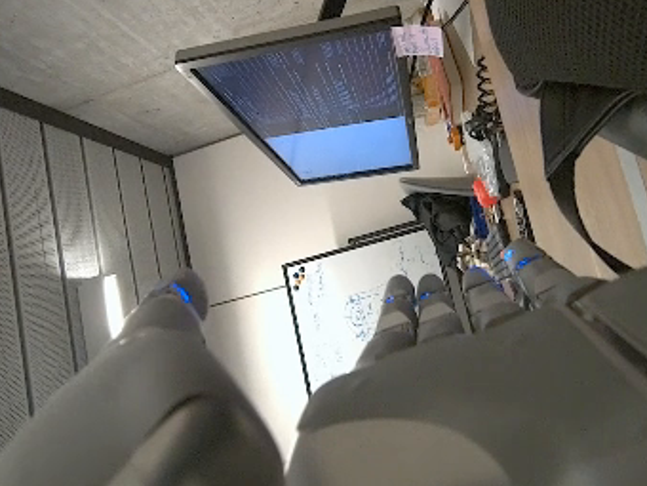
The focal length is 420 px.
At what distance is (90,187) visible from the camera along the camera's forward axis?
1963 mm

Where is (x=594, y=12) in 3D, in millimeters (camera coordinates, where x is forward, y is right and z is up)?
(127, 86, 67)

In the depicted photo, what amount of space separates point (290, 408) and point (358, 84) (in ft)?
6.29

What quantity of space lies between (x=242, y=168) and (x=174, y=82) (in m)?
0.70

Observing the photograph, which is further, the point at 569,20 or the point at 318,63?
the point at 318,63

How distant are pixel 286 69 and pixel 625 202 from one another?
58.8 centimetres

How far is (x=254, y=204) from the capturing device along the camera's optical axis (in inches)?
97.06

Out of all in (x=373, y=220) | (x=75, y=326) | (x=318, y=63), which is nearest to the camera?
(x=318, y=63)

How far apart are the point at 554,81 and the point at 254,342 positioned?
2.32m

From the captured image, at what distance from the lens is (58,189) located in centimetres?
180.4

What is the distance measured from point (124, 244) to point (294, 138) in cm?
143.4

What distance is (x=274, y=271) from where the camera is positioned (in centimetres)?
240.1

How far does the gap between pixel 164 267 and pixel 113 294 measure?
0.55 meters

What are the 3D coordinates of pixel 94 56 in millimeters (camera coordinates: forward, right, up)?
(1597, -833, 630)

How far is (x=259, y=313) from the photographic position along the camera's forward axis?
94.32 inches

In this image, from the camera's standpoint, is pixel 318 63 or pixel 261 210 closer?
pixel 318 63

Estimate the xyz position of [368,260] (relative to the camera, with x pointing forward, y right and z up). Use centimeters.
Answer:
(202.7, 22.2, -7.4)

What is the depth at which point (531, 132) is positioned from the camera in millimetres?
396

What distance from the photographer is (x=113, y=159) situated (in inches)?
83.65

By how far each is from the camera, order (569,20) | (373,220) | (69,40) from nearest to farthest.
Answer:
(569,20)
(69,40)
(373,220)

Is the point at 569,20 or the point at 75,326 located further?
the point at 75,326

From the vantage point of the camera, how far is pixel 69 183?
6.091ft

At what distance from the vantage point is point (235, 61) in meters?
0.69
